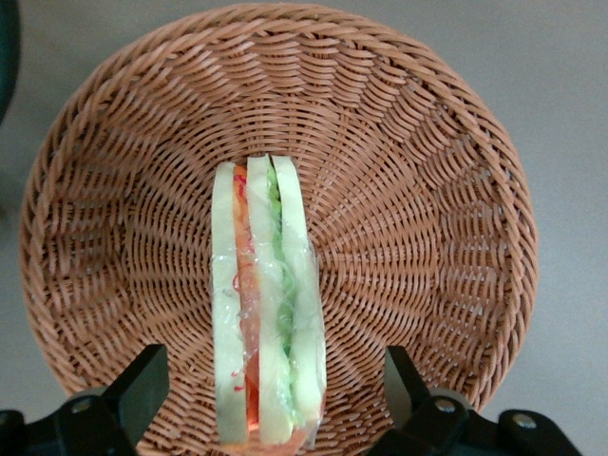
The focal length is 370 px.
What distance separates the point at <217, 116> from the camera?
about 23.2cm
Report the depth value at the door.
no door in this image
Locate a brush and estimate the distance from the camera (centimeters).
brush not visible
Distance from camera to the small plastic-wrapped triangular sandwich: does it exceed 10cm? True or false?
true
